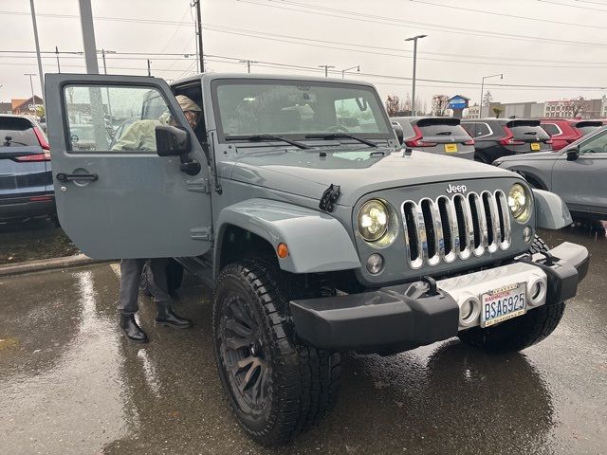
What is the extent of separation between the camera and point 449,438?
8.15 feet

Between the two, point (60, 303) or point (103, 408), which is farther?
point (60, 303)

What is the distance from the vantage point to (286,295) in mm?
2299

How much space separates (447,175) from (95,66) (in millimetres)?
5097

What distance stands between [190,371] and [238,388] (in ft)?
2.48

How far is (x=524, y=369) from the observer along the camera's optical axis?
3162 millimetres

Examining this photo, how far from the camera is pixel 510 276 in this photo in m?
2.32

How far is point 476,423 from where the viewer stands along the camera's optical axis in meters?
2.60

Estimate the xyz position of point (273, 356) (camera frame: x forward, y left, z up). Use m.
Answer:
(2.16, 0.14, -0.59)

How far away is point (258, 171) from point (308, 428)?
1415mm

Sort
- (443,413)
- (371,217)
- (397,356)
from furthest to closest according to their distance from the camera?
(397,356) → (443,413) → (371,217)

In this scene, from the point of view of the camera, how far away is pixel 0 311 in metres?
4.31

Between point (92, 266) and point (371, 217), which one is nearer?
point (371, 217)

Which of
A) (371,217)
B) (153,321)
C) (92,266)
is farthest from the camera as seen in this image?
(92,266)

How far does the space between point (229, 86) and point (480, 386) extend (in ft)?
8.55

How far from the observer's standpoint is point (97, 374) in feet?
10.5

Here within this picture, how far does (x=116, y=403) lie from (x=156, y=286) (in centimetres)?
116

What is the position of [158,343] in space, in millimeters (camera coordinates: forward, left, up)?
(3664, 1120, -900)

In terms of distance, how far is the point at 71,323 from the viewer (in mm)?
4043

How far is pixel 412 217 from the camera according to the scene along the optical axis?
229cm

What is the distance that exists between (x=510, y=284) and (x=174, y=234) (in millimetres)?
2093

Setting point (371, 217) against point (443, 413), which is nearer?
point (371, 217)

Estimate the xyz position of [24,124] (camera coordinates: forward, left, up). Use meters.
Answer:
(6.18, 3.65, 1.34)
